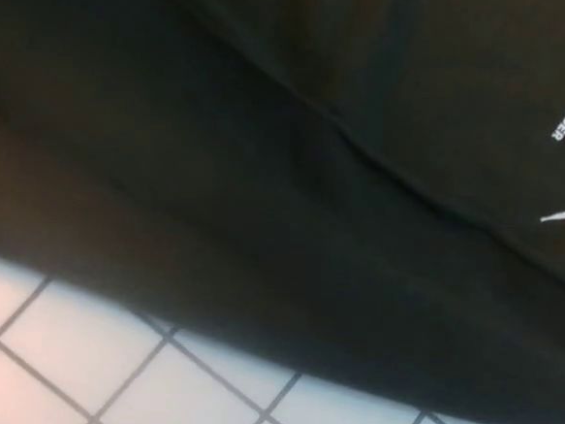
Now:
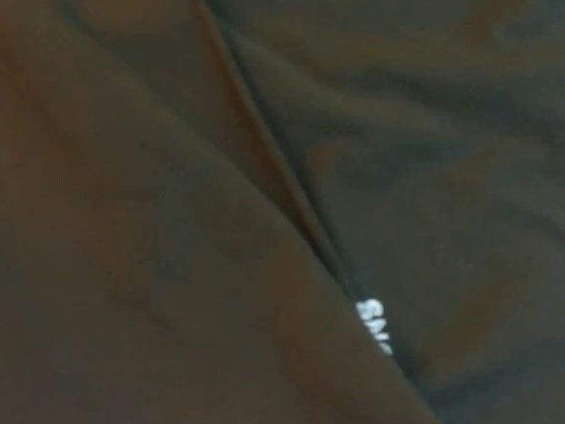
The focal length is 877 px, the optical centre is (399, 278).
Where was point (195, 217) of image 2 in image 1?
out of view
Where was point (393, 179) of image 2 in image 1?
out of view
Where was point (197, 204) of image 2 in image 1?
out of view
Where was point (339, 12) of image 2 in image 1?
out of view
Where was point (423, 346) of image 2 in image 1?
out of view
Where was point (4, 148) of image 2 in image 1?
out of view
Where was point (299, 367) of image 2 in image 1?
out of view
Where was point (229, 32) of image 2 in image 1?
out of view
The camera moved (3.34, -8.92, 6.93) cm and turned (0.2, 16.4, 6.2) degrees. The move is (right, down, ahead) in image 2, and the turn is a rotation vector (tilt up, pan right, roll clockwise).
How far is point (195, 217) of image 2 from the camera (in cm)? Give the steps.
Same point in image 1: out of view, so can't triangulate
Depth: about 30.6 cm
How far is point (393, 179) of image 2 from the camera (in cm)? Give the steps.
Same point in image 1: out of view, so can't triangulate
Depth: about 33.8 cm
